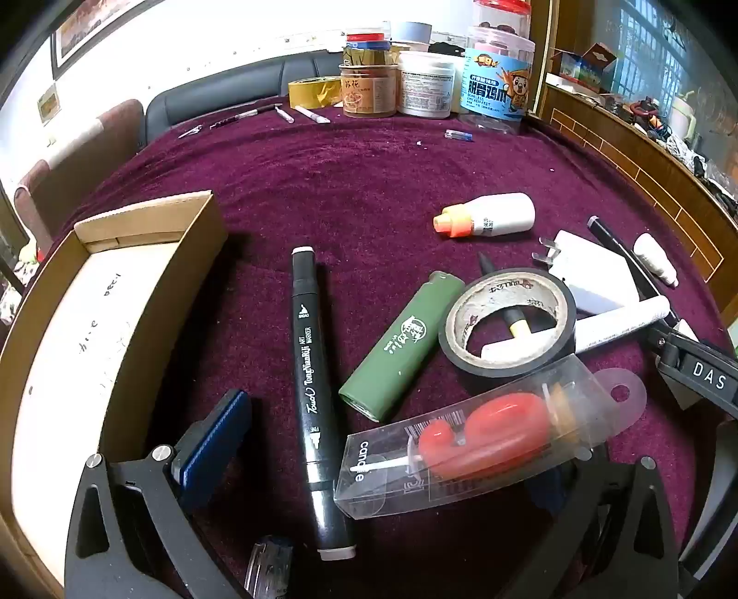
Counting sideways only, which of the black tape roll at (509, 322) or the yellow tape roll at (313, 92) sits farther from the right side of the frame?
the yellow tape roll

Were the yellow tape roll at (313, 92) and the black tape roll at (509, 322) swapped, would the camera then see the black tape roll at (509, 322) to the right or left of the yellow tape roll at (313, 92)?
left

If the gripper always grabs whichever remaining object is closest to the camera, would it grab the yellow tape roll at (313, 92) later than the black tape roll at (509, 322)?
yes

Moving straight at a fixed speed, which of the green lighter or the yellow tape roll at (313, 92) would take the camera more seconds to touch?
the yellow tape roll

Once the picture is rotated 180 degrees, which would have the larger top-origin y pixel value, the black tape roll at (509, 322) or the yellow tape roll at (313, 92)?
the yellow tape roll

